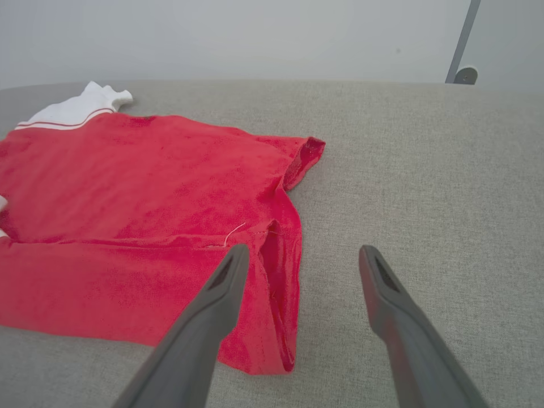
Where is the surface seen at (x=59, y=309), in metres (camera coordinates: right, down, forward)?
(-0.169, 0.084, 0.228)

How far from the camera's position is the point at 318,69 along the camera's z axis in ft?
1.93

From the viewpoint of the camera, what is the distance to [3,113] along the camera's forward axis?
1.587 feet

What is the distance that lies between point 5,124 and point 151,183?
0.34 metres

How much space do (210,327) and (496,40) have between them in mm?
725

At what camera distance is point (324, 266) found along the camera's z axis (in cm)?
21.6

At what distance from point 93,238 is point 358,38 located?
535mm

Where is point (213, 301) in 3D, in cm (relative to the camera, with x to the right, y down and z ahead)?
(-1.6, 2.7, 7.8)

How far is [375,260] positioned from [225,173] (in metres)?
0.20

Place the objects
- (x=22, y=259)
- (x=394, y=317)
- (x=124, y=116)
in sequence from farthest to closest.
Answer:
(x=124, y=116) → (x=22, y=259) → (x=394, y=317)

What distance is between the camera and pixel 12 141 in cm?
37.6

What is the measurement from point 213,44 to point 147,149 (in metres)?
0.39

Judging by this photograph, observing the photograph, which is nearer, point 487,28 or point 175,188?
point 175,188

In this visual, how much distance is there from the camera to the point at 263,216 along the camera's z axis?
23.0 centimetres

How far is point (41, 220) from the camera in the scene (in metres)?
0.29

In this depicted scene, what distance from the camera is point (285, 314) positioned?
0.19 m

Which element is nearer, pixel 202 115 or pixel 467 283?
pixel 467 283

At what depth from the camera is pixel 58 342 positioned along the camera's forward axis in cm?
22.6

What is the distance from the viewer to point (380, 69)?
55.6 centimetres

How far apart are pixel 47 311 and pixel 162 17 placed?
0.58 meters

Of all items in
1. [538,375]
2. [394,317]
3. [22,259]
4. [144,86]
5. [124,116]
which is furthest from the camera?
[144,86]

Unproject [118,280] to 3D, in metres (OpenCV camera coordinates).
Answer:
(-0.123, 0.061, 0.230)
